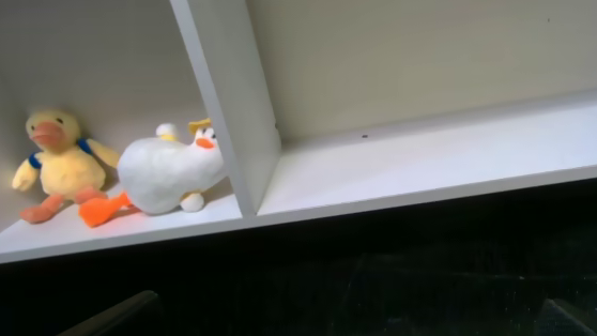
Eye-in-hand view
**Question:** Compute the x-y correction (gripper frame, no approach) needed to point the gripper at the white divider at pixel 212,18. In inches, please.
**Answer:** Left: 4.0 in, up: 2.7 in

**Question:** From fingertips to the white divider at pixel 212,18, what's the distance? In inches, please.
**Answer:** 10.7 in

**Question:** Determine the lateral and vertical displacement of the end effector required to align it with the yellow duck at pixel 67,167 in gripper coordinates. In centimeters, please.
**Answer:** Left: 31.9 cm, down: 9.2 cm

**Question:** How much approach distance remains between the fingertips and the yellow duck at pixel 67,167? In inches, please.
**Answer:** 11.9 in

